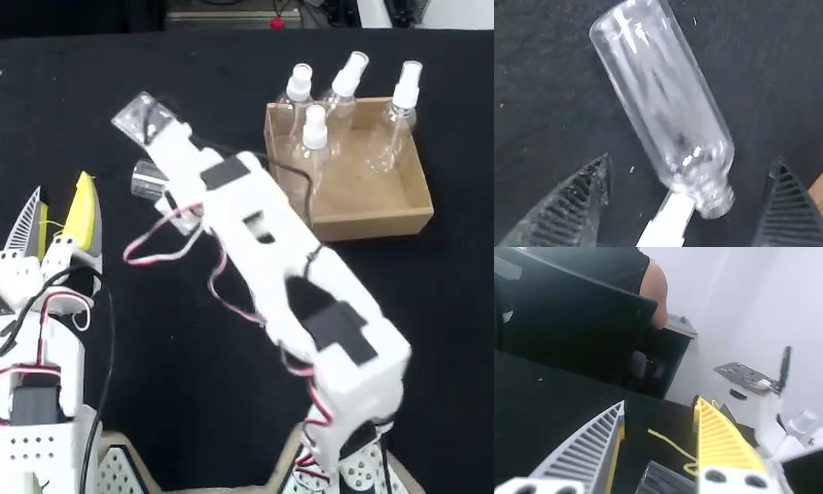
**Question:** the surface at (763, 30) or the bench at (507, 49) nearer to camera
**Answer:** the bench at (507, 49)

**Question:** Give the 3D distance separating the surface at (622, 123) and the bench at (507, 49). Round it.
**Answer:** 3 in

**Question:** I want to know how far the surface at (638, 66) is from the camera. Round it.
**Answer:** 6 in

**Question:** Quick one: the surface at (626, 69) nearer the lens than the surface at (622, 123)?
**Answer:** yep

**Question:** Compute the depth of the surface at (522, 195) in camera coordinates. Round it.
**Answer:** 6 in

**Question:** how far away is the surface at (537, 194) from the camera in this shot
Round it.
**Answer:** 7 in

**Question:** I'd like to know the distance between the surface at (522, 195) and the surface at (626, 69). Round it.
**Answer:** 4 in

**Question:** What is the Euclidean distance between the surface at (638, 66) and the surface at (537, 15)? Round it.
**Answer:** 3 in

